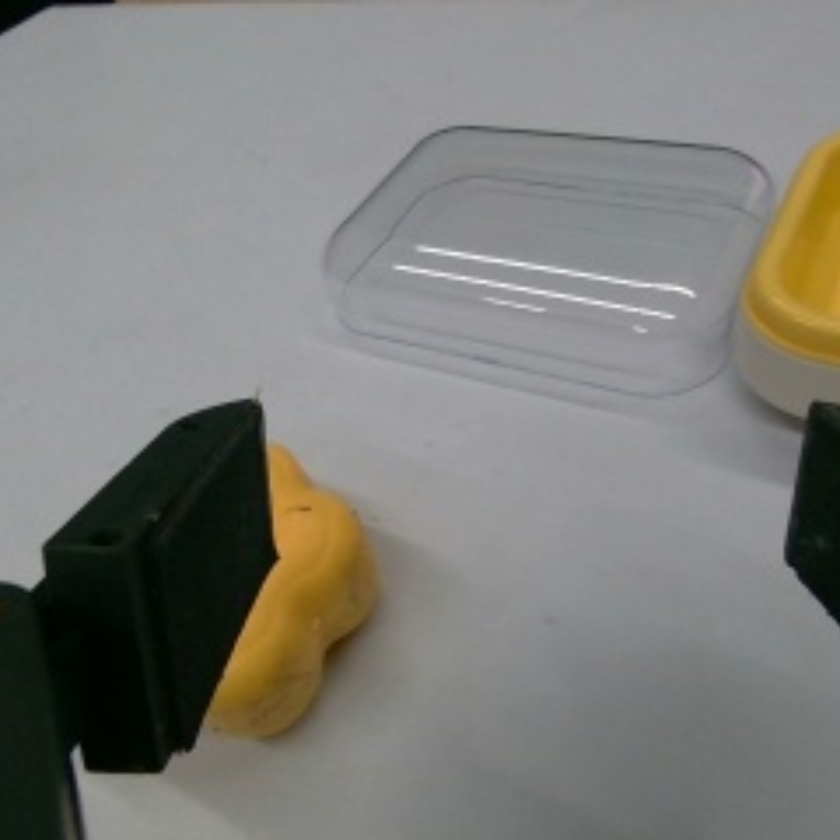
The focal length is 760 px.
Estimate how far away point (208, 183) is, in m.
0.33
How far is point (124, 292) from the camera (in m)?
0.29
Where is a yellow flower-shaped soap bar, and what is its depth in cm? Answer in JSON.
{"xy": [320, 596], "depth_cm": 15.3}
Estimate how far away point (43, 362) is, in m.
0.27
